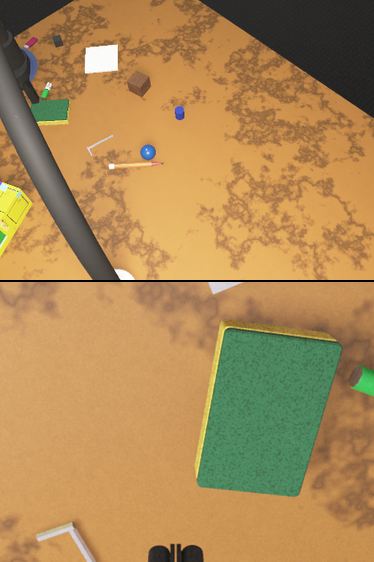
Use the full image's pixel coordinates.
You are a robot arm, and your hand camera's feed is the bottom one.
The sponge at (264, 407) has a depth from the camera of 273 mm.
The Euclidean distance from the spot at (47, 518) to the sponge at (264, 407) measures 169 mm.
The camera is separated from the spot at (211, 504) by 330 mm.
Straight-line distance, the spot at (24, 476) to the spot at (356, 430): 218 mm.
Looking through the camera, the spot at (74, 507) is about 326 mm away.
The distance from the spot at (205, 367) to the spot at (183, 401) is 25 mm.
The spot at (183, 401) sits 296 mm from the camera.
